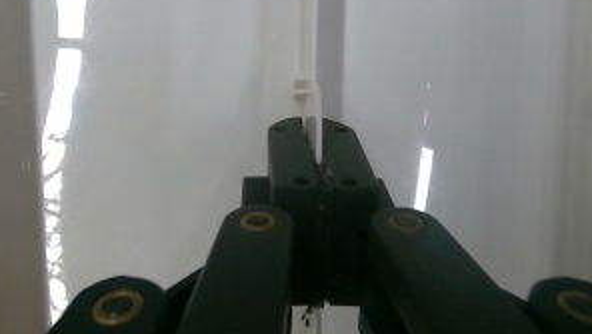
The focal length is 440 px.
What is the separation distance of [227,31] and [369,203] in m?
0.114

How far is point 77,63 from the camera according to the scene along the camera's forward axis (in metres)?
0.171

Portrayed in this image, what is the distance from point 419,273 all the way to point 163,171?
0.132 m

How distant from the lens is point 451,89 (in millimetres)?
184

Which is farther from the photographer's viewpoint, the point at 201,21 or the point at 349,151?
the point at 201,21

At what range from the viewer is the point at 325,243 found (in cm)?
8.8

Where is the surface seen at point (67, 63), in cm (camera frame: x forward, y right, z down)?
(17.0, -9.2, -4.2)

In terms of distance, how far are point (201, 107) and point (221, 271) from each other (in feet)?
0.392

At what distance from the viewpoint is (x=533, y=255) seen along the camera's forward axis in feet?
0.626

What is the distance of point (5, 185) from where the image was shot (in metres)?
0.166

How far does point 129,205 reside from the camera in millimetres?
176

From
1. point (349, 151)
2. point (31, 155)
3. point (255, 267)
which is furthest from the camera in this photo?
point (31, 155)

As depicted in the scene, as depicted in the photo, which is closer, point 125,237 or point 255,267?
point 255,267

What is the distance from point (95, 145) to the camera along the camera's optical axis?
174mm

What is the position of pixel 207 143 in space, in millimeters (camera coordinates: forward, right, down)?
(176, -36, -10)

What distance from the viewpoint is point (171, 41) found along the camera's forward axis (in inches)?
6.79

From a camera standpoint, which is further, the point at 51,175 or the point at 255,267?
the point at 51,175

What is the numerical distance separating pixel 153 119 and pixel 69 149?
1.44 inches

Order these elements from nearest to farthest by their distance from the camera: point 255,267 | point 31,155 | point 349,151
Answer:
point 255,267 < point 349,151 < point 31,155

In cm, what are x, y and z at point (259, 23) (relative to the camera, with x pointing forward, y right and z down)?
(17.4, -1.5, -5.8)

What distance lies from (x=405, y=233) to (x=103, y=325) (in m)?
0.051

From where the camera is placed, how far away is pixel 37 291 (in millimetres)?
173

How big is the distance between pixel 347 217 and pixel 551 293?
0.036 m
